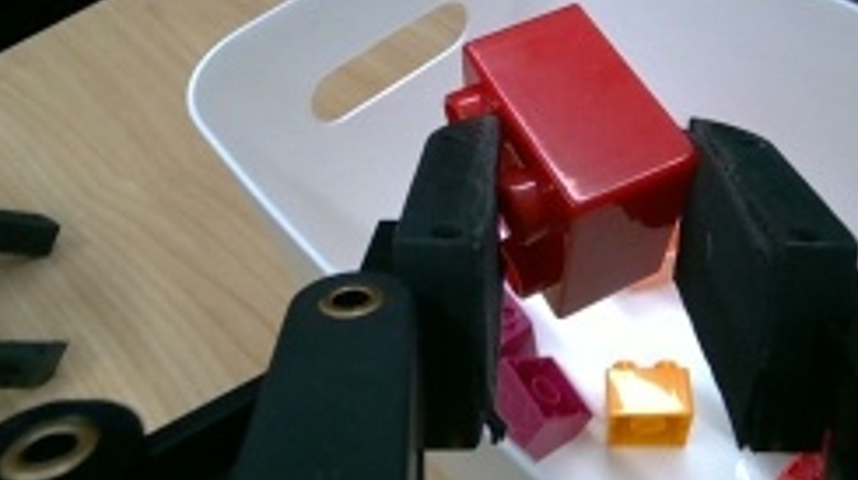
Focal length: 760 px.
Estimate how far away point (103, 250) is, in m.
0.395
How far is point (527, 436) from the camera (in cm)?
28.2
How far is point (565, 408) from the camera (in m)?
0.300
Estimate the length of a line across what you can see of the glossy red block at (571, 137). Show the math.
Physical size ≈ 4.5 cm
Edges: (529, 22), (627, 285)
Size in the image = √((627 - 529)² + (285 - 22)²) = 281 px
